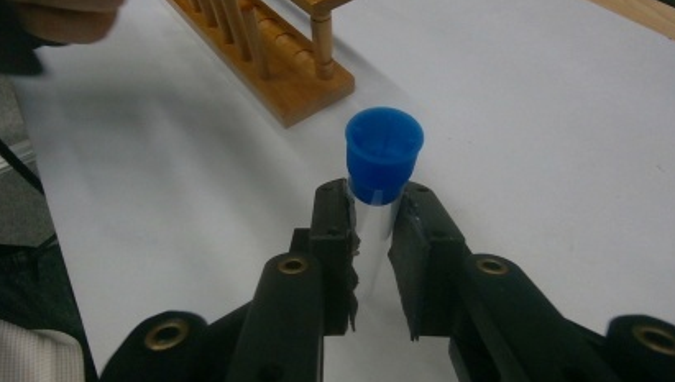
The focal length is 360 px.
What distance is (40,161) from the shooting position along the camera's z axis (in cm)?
25.7

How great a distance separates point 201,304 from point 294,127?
140 mm

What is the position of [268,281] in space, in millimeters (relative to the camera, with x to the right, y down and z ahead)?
(-13, 17, 67)

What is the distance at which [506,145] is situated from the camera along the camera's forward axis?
258 millimetres

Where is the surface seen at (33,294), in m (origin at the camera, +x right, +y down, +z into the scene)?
(-0.246, 0.084, 0.285)

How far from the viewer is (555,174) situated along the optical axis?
9.57 inches

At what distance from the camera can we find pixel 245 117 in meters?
0.277

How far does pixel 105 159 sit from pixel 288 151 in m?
0.133

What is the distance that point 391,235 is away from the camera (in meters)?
0.097

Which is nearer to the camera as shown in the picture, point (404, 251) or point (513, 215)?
point (404, 251)

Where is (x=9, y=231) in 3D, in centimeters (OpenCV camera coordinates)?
(-92.4, 11.6, 99.0)

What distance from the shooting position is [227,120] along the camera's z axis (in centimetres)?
27.5

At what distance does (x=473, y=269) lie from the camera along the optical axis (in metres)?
0.070

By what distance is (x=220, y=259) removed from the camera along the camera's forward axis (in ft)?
0.700

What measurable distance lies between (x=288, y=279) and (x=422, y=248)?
0.030 meters

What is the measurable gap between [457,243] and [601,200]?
0.214 m

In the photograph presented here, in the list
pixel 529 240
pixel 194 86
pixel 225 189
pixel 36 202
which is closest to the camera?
pixel 529 240

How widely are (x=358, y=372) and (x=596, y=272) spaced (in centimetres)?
14.9

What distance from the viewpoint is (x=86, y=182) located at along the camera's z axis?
24.5 centimetres

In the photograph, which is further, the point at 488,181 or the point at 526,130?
the point at 526,130

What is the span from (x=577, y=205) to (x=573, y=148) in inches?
1.96

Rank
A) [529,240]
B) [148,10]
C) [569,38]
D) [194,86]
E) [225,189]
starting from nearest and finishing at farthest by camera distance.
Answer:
1. [529,240]
2. [225,189]
3. [194,86]
4. [569,38]
5. [148,10]
